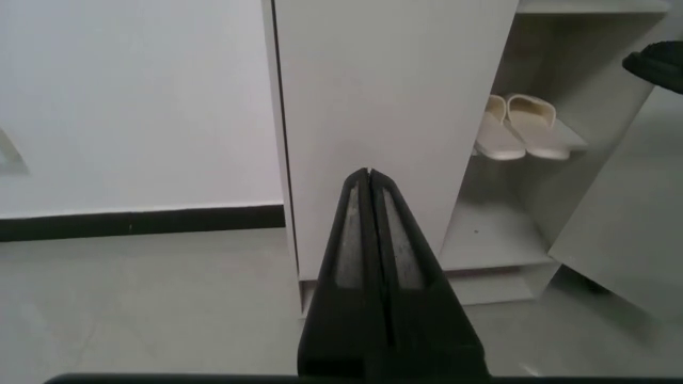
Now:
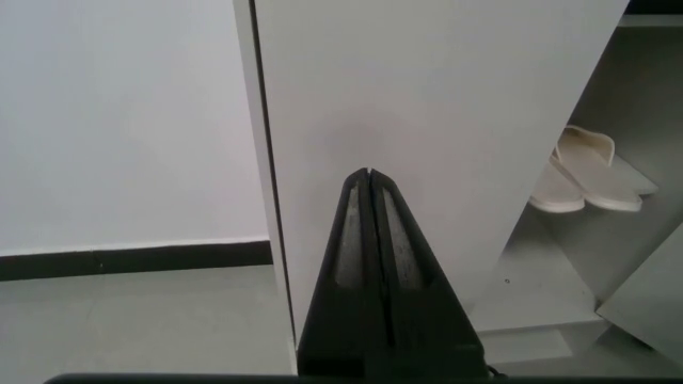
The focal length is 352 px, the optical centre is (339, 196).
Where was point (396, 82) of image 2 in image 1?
[373, 48]
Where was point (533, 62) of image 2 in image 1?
[465, 34]
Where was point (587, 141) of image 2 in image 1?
[536, 109]
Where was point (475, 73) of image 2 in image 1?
[427, 42]
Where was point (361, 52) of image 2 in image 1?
[349, 26]
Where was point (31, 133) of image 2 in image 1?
[83, 106]
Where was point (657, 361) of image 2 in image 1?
[604, 301]
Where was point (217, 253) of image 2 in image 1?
[231, 216]
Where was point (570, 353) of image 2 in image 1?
[530, 294]
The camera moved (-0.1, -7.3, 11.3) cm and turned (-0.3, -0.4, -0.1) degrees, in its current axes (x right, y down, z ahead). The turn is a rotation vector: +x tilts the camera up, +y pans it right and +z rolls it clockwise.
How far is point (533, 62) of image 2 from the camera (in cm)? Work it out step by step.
Match in image 1: (465, 34)
Lens distortion: small
Without the rotation = (465, 34) rotated by (0.3, 0.4, 0.1) degrees = (468, 32)
Disparity in x = 468 - 533 = -65 px
Pixels from centre = 468 - 339 = 129 px
Depth = (focal length · move right - pixels from centre · move ahead) / disparity = (352 · (-0.1) - 129 · 11.3) / (-65) = (-35.2 - 1457.7) / (-65) = -1492.9 / (-65) = 23.0 cm
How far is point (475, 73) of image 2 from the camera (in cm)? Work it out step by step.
Match in image 1: (427, 42)
Lens distortion: small
Without the rotation = (427, 42) rotated by (0.3, 0.4, 0.1) degrees = (430, 40)
Disparity in x = 430 - 475 = -45 px
Pixels from centre = 430 - 339 = 91 px
Depth = (focal length · move right - pixels from centre · move ahead) / disparity = (352 · (-0.1) - 91 · 11.3) / (-45) = (-35.2 - 1028.3) / (-45) = -1063.5 / (-45) = 23.6 cm
